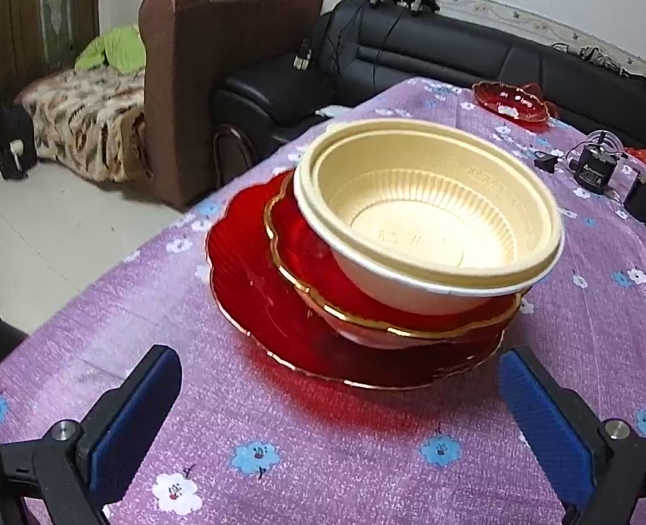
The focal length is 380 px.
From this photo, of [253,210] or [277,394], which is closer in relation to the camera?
[277,394]

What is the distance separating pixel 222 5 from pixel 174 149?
22.19 inches

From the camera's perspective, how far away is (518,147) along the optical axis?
20.17 inches

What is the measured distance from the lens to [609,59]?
3.711 ft

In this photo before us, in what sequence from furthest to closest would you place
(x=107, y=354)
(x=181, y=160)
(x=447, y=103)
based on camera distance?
(x=181, y=160)
(x=447, y=103)
(x=107, y=354)

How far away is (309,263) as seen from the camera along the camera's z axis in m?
0.210

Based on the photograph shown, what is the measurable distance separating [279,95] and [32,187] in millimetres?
1498

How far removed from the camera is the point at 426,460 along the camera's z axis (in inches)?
7.03

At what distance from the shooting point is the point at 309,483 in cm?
16.5

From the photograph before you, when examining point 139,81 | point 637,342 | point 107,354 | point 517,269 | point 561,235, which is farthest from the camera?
point 139,81

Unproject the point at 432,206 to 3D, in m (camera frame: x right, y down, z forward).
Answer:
(0.074, -0.037, 0.245)

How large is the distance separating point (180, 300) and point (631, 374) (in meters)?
0.352

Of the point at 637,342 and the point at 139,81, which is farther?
the point at 139,81

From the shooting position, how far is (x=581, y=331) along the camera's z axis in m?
0.253

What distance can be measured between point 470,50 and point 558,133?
93.7 centimetres

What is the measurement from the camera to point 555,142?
543 mm

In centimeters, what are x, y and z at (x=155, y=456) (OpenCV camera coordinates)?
(-8.6, 10.0, 16.1)

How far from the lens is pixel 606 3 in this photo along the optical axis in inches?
39.37

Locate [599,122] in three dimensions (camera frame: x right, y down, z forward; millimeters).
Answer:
(1131, -558, 1153)

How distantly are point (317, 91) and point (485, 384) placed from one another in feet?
4.767

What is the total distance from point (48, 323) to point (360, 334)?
0.210 m

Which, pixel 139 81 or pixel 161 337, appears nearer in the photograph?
pixel 161 337

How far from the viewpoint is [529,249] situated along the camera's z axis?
0.586 feet
